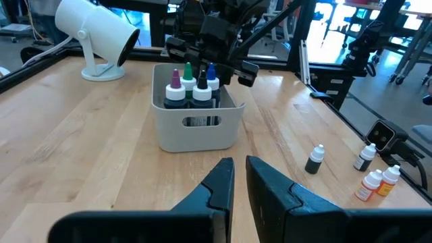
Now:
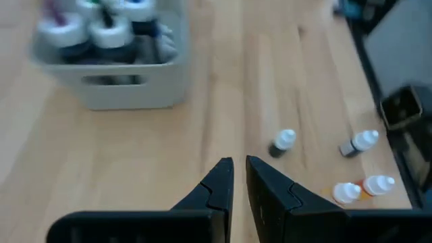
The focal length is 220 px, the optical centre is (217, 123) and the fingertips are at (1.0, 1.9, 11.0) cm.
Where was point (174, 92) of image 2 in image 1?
[232, 134]
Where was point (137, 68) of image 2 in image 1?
[217, 111]
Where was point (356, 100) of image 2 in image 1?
[350, 139]
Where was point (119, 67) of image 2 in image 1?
[205, 110]
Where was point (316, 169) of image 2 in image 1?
[345, 180]
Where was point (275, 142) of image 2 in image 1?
[310, 155]
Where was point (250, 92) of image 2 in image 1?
[278, 138]
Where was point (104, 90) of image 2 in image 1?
[191, 130]
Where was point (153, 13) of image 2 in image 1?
[216, 87]
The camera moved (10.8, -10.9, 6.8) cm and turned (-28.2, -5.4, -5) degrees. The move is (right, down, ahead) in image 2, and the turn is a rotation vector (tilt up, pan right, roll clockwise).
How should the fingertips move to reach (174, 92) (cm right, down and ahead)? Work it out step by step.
In image 1: (232, 134)
Lens distortion: small
With the camera's turn undone = (232, 134) rotated by (28.2, 5.4, 5) degrees = (260, 21)
Parallax in x = 260 - 174 = 86 px
Pixels from centre = 260 - 217 = 43 px
Depth = (focal length × move right - pixels from centre × move ahead) / parallax = (220 × 10.8 - 43 × 6.8) / 86 = (2376 - 292.4) / 86 = 2083.6 / 86 = 24.2 cm
Right of the camera = (x - centre x) × depth / focal length = (174 - 217) × 24.2 / 220 = -4.7 cm
Down from the camera = (y - centre y) × depth / focal length = (92 - 123) × 24.2 / 220 = -3.4 cm
Offset = (right, down, depth) - fingertips = (-4.7, -3.4, 24.2) - (1.0, 1.9, 11.0) = (-5.7, -5.3, 13.2) cm
Between the fingers? no
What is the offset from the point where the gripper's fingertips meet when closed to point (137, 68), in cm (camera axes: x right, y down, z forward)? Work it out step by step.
In image 1: (217, 111)
Lens distortion: small
With the camera's turn undone = (217, 111) rotated by (28.2, 5.4, 5) degrees = (247, -10)
Parallax in x = 247 - 137 = 110 px
Pixels from centre = 247 - 217 = 30 px
Depth = (focal length × move right - pixels from centre × move ahead) / parallax = (220 × 10.8 - 30 × 6.8) / 110 = (2376 - 204) / 110 = 2172 / 110 = 19.7 cm
Right of the camera = (x - centre x) × depth / focal length = (137 - 217) × 19.7 / 220 = -7.2 cm
Down from the camera = (y - centre y) × depth / focal length = (68 - 123) × 19.7 / 220 = -4.9 cm
Offset = (right, down, depth) - fingertips = (-7.2, -4.9, 19.7) - (1.0, 1.9, 11.0) = (-8.2, -6.8, 8.7) cm
Between the fingers? no
